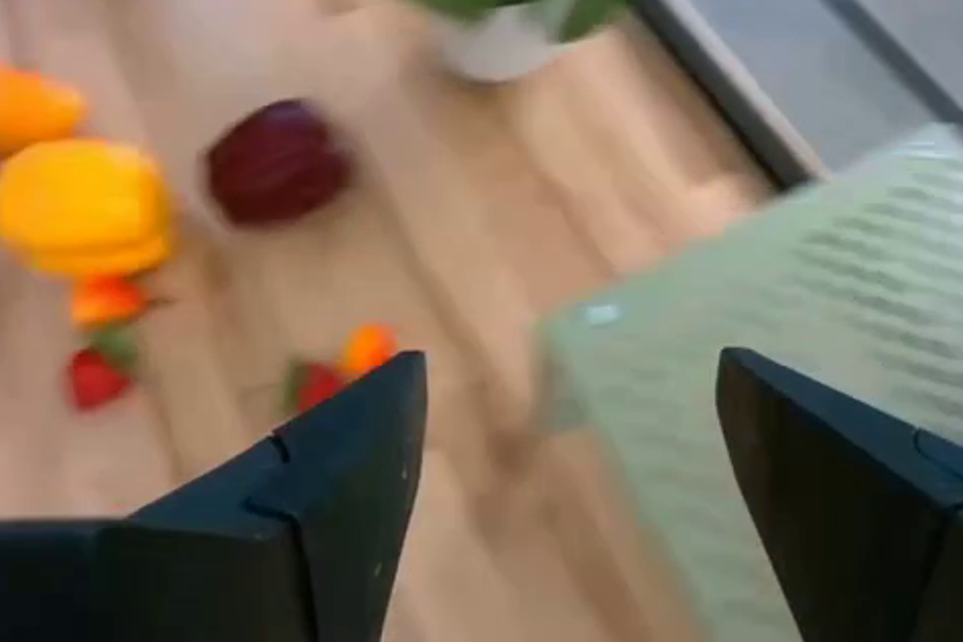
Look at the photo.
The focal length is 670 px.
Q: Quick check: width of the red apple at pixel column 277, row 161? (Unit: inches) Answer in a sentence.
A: In reality, the red apple at pixel column 277, row 161 is 3.0 inches wide.
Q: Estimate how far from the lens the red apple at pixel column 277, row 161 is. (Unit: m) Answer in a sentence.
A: The camera is separated from the red apple at pixel column 277, row 161 by 0.369 metres.
